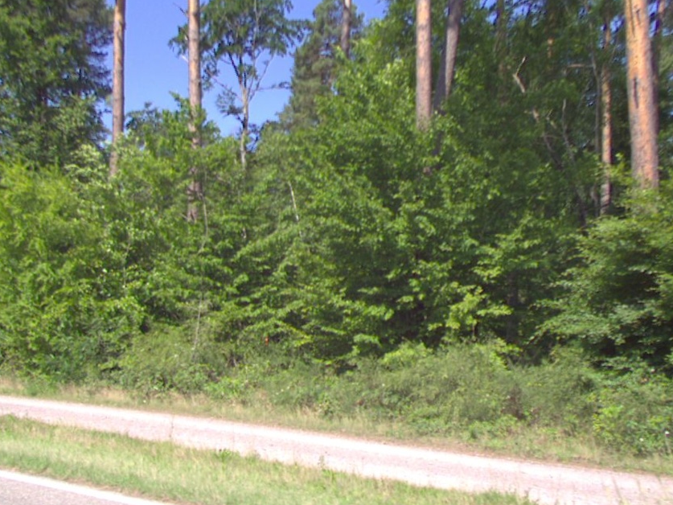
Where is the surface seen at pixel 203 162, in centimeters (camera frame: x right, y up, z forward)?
(-345, 227, 2067)

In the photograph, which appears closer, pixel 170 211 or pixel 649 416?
pixel 649 416

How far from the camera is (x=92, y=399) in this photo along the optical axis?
17.5 meters

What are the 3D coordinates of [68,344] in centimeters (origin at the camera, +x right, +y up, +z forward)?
(-646, -216, 1877)

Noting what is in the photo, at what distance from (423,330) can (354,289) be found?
5.56 ft

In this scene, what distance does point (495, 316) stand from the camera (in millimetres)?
17273

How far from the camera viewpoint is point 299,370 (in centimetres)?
2098

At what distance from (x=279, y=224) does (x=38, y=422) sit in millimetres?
14034

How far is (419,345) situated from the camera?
1744 cm

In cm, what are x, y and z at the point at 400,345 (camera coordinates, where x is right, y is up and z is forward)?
(136, -198, 1764)

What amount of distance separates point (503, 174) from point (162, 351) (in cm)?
877

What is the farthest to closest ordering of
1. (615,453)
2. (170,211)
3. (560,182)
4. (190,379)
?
(170,211) > (560,182) > (190,379) > (615,453)

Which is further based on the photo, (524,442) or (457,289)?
(457,289)

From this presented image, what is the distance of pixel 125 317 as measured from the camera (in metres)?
20.4

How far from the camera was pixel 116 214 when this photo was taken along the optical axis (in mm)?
22251

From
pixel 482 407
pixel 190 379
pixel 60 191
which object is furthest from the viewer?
pixel 60 191

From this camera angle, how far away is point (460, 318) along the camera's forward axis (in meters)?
16.0

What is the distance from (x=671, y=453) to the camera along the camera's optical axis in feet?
37.4

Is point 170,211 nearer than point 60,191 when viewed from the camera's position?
No

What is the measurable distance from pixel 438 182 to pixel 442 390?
4.36m

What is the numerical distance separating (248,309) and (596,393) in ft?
30.0

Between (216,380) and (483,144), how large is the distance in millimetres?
8247

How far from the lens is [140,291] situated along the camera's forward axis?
872 inches
